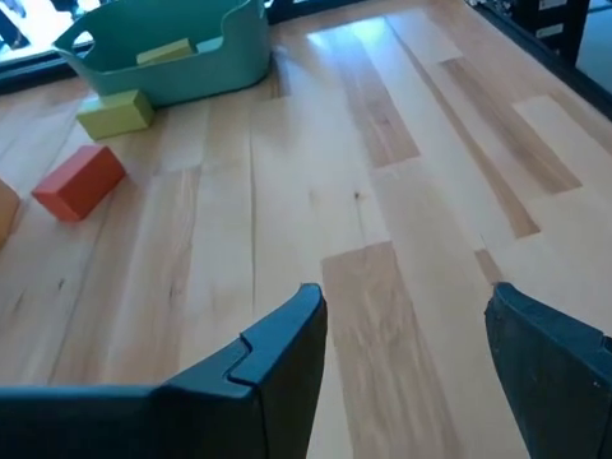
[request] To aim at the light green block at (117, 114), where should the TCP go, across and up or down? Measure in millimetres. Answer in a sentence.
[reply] Move 259 mm to the left and 28 mm up.
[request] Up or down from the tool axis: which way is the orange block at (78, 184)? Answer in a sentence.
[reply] To aim directly at the orange block at (78, 184), the end effector must shift, in its own frame, down.
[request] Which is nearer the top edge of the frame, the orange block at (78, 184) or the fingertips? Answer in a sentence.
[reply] The orange block at (78, 184) is closer to the top edge than the fingertips.
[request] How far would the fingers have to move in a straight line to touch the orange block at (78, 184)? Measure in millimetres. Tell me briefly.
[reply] About 334 mm straight-line.
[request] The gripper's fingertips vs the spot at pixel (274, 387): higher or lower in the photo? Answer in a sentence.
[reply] In the photo, the gripper's fingertips appear higher than the spot at pixel (274, 387).
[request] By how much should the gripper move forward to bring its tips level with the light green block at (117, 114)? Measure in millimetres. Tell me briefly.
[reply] Estimated 326 mm.
